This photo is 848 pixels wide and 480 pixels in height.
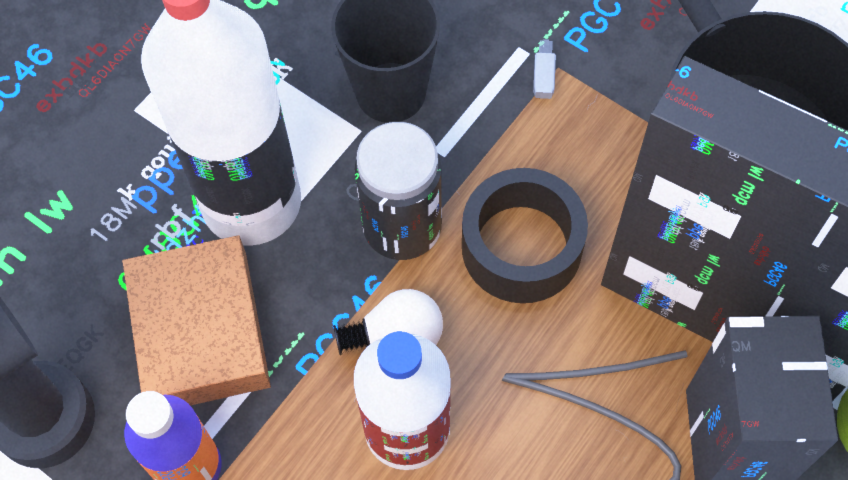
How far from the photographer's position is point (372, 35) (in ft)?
3.64

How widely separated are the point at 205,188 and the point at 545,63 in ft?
1.10

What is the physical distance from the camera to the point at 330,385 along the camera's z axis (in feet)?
3.36

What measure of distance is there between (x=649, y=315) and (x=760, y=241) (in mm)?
202

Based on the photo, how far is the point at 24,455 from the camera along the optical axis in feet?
3.19

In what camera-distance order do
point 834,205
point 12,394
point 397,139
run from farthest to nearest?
point 397,139 → point 12,394 → point 834,205

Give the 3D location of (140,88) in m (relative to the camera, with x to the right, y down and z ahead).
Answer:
(-0.258, -0.138, 1.145)

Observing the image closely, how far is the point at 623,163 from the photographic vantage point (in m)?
1.10

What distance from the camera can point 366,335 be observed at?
1.00m

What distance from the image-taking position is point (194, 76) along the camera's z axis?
2.795 ft

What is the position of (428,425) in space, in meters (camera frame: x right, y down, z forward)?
(0.003, 0.132, 0.898)

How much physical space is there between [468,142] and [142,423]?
1.327 ft

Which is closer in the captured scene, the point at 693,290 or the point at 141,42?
the point at 693,290

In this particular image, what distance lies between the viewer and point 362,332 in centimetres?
100.1

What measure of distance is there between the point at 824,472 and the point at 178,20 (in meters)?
0.60

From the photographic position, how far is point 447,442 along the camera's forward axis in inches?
39.46

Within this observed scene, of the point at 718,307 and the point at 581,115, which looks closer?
the point at 718,307
